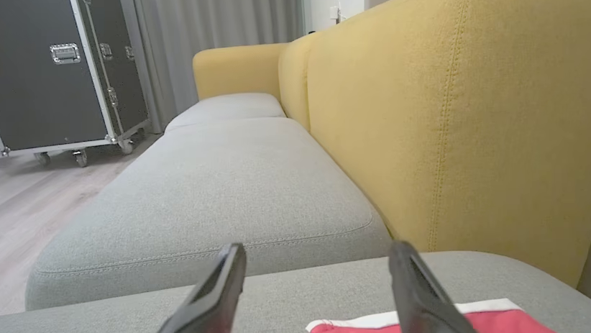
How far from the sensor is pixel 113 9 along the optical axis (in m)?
2.807

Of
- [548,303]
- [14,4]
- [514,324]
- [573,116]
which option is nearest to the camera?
[514,324]

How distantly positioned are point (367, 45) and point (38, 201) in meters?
1.902

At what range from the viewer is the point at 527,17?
423 millimetres

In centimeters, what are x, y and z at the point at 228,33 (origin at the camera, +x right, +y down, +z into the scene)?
(-58.5, -116.4, 339.8)

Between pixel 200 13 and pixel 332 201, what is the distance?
318.1cm

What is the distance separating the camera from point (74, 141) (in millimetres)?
2394

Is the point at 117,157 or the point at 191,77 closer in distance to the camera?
the point at 117,157

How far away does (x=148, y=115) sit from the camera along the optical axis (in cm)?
328.2

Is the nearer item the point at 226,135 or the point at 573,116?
the point at 573,116

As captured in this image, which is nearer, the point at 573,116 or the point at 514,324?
the point at 514,324

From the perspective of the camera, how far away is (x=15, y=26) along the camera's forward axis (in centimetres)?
220.0

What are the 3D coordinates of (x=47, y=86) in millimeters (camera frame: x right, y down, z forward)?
(-1508, -479, 2299)

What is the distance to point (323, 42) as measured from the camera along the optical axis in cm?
123.2

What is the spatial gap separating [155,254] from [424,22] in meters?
0.484

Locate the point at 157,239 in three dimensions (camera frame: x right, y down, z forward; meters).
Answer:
(-0.202, 0.107, 0.515)

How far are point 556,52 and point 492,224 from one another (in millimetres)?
226

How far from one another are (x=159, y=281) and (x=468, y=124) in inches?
18.09

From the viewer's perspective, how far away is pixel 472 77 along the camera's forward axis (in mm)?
436

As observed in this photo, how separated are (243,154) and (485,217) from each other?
0.557 m

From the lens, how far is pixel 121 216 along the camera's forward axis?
579 millimetres

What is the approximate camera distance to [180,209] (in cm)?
58.4

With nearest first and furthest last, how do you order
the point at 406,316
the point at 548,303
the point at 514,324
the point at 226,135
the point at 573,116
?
the point at 406,316, the point at 514,324, the point at 548,303, the point at 573,116, the point at 226,135
